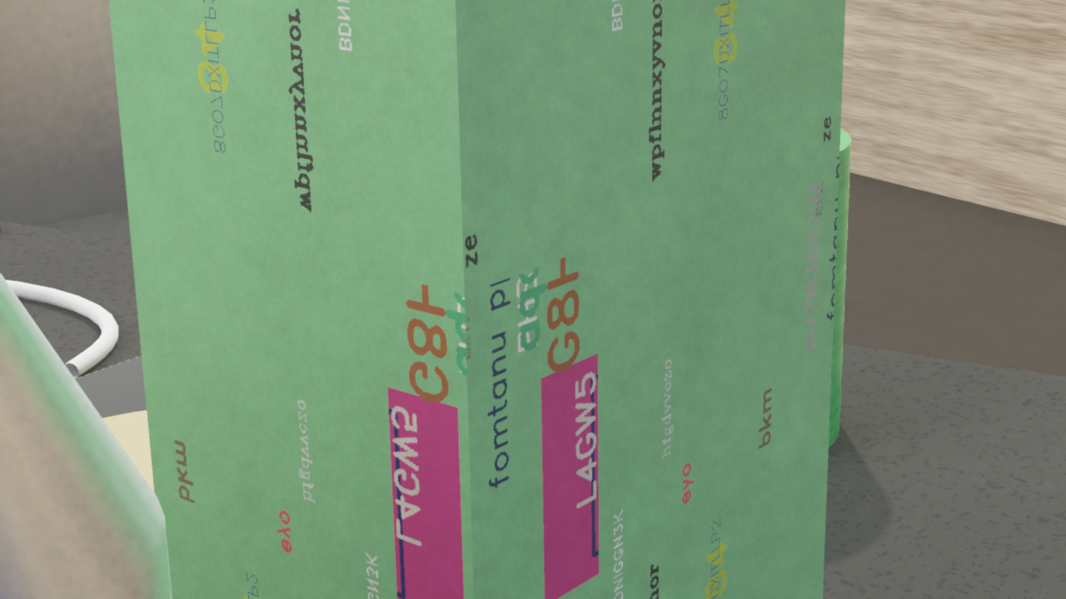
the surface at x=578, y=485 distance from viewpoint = 23.9 cm
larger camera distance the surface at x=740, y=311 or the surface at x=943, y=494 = The surface at x=943, y=494
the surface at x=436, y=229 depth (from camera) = 21.2 cm
